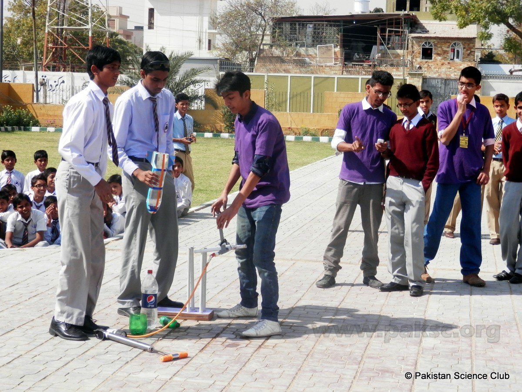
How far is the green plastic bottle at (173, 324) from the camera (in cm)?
533.2
